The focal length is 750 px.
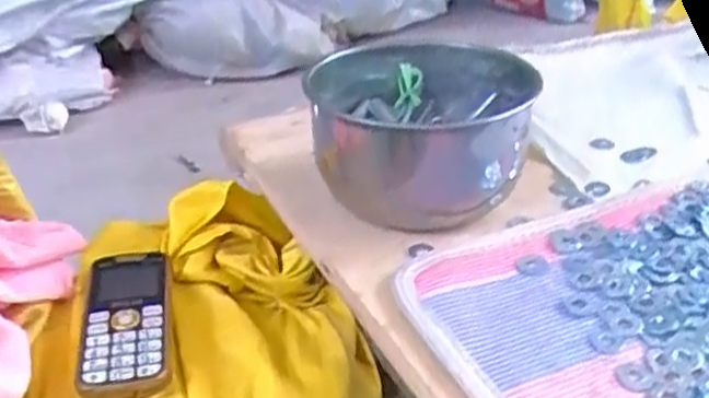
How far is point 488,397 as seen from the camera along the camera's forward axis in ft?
1.29

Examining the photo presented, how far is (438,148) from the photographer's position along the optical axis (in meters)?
0.52

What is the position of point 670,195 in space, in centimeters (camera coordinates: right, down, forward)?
(24.2, -0.3, 57.6)

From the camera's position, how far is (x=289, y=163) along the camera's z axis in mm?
691

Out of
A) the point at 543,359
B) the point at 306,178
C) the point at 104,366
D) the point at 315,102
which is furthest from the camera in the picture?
the point at 306,178

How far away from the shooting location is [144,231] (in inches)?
24.75

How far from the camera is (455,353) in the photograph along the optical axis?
0.41 metres

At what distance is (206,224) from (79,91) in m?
1.49

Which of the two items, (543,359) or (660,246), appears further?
(660,246)

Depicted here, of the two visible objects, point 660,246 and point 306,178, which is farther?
point 306,178

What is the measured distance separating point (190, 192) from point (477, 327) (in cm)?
28.6

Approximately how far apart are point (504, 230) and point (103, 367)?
28.7 cm

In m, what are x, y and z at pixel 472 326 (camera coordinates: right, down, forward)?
(0.068, 0.073, 0.433)

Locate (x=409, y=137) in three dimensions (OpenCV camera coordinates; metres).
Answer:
(0.038, -0.043, 0.520)

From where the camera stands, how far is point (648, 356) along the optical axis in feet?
1.37

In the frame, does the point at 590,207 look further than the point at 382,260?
Yes

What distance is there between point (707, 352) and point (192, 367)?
32.5 cm

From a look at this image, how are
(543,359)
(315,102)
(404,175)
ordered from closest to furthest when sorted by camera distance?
(543,359), (404,175), (315,102)

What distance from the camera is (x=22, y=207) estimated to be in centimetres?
55.5

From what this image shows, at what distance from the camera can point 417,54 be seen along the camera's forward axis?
2.134 feet

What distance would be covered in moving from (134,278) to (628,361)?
1.156 ft

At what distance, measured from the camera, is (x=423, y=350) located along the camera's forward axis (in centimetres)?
42.8

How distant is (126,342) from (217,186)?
0.16m
